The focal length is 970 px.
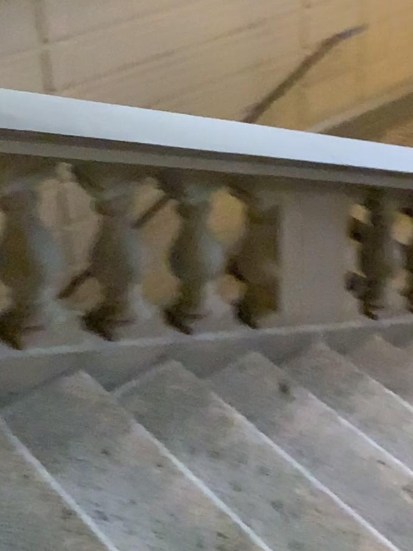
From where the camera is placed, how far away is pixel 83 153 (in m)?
2.56

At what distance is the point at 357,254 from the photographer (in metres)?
3.83

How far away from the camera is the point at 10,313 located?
8.96ft

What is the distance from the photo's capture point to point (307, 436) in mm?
3111

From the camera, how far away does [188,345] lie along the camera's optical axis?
3.23 m

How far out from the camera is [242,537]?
8.03 ft

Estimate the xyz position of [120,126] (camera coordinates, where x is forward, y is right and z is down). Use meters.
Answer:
(2.69, -0.24, -0.42)

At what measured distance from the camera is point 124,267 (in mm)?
2962

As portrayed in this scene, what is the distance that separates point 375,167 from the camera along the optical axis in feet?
10.6

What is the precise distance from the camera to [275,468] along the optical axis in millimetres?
2772

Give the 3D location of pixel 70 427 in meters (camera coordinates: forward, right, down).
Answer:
(2.71, -0.37, 0.41)

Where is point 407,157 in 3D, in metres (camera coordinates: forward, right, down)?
(3.38, 0.71, -0.41)
